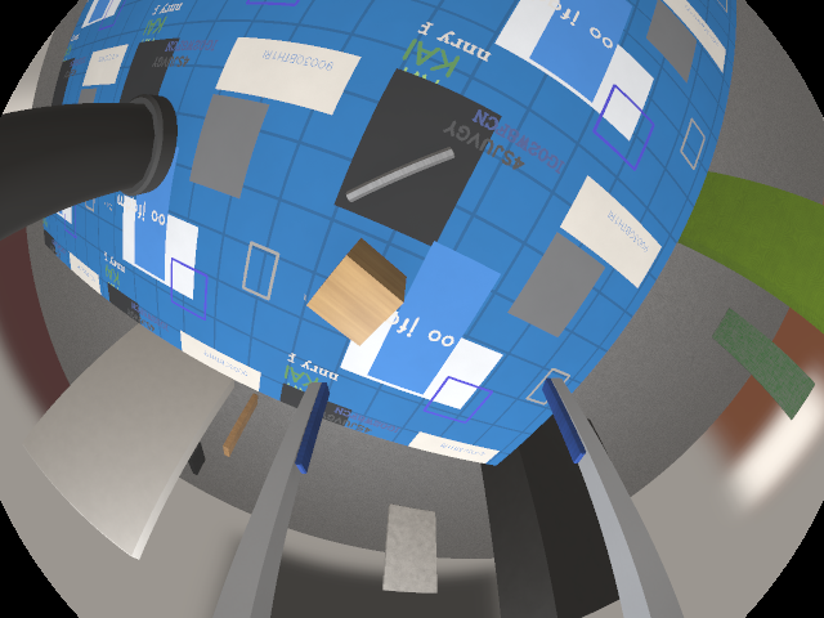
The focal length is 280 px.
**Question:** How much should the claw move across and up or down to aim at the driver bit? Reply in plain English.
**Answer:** It needs 0.019 meters to the left and 0.079 meters up.

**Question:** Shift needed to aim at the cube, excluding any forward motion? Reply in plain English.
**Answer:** Move 0.041 meters to the left and 0.016 meters up to align with the cube.

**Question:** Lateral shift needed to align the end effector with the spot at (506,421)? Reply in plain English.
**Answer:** Around 0.086 meters to the right.

